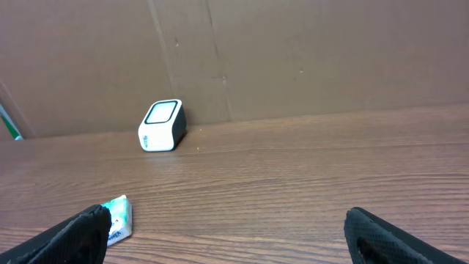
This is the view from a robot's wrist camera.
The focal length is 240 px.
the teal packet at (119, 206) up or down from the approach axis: down
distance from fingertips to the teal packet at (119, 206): 326mm
